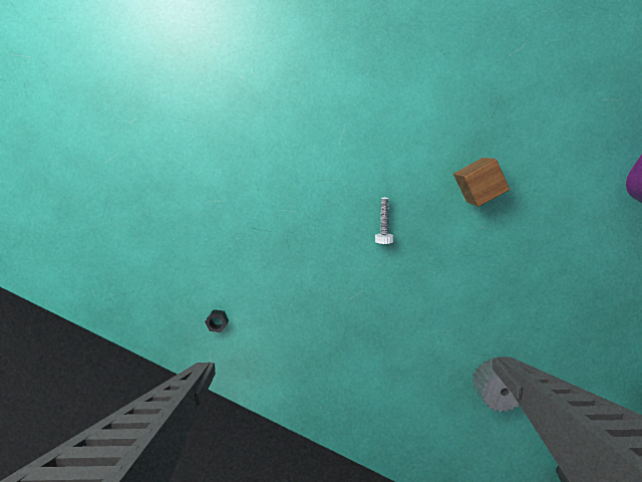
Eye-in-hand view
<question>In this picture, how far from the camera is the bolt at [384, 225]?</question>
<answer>31.0 centimetres</answer>
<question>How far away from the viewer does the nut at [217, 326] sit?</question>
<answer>33.5 centimetres</answer>
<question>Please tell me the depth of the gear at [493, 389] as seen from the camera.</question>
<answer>33.4 centimetres</answer>
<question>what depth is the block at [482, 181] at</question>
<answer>28.7 centimetres</answer>
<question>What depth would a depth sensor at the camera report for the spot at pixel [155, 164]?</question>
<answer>30.6 centimetres</answer>
